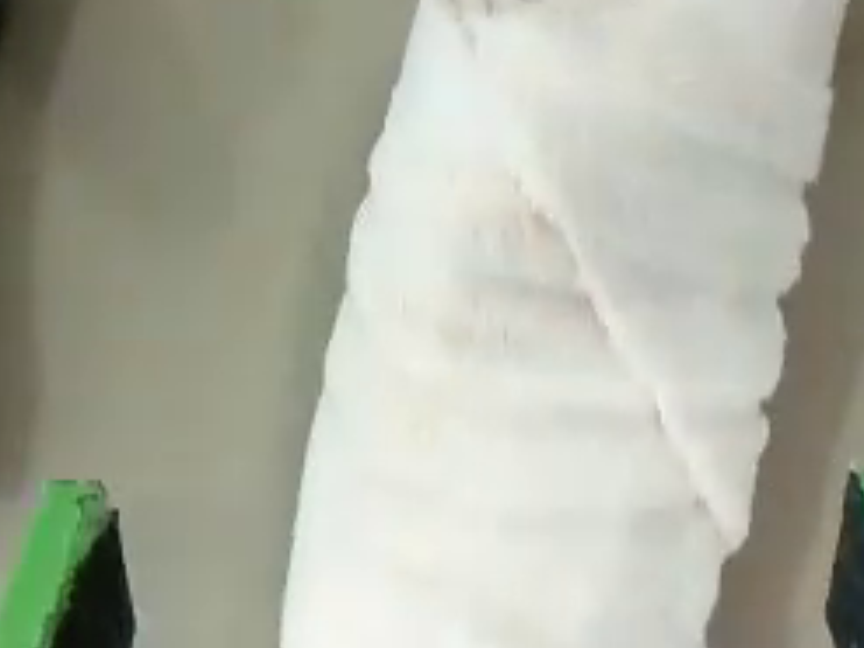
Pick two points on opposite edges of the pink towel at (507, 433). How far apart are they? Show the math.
Actual size: about 7.3 cm
Endpoints: (321, 395), (752, 484)
Size in pixels = sqrt((752 - 321)^2 + (484 - 395)^2) = 440 px
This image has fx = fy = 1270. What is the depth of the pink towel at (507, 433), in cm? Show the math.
Distance = focal length * actual size / size in pixels = 1270 * 7.3 / 440 = 21.1 cm
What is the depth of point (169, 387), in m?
0.30
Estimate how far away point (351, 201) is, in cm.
27.1
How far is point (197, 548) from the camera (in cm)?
30.4
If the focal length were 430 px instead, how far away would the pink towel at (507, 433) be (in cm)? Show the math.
Distance = focal length * actual size / size in pixels = 430 * 7.3 / 440 = 7.1 cm
